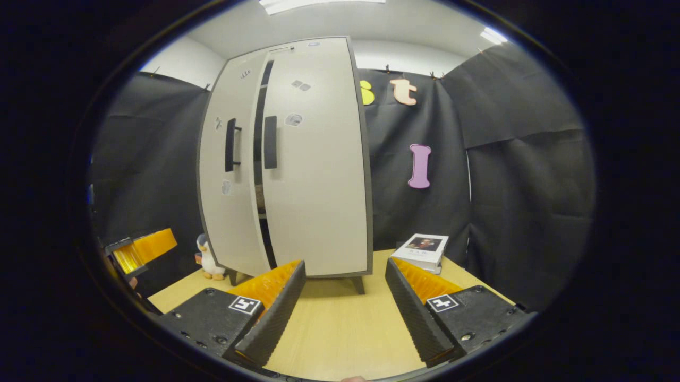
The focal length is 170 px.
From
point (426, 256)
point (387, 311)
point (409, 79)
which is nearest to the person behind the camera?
point (387, 311)

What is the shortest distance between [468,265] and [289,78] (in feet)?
5.012

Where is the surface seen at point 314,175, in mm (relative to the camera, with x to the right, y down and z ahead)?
(-63, -52, 388)

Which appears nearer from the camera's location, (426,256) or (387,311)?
(387,311)

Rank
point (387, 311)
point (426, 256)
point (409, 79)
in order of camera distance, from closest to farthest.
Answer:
point (387, 311)
point (426, 256)
point (409, 79)

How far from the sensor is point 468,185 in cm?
88.2

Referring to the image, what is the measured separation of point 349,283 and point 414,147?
0.872m

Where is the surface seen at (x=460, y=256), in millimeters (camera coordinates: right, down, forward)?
(863, 504, 934)

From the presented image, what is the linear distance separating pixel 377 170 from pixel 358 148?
570 millimetres

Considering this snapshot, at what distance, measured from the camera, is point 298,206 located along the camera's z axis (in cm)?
39.2

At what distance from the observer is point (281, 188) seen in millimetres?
381

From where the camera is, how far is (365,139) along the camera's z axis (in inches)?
15.61

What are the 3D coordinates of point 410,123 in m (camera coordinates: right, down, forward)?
(0.425, -0.502, 0.905)

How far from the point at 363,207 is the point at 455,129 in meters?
0.967

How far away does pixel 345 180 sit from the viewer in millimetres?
400

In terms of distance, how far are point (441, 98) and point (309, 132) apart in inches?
42.22

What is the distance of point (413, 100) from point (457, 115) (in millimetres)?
332

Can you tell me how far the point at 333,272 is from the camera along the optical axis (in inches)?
16.63

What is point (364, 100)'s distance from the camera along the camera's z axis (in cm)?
90.0

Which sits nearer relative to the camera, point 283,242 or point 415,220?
point 283,242

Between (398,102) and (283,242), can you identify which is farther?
(398,102)

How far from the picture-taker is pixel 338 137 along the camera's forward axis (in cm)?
38.6

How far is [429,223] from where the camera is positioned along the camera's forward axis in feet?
3.128
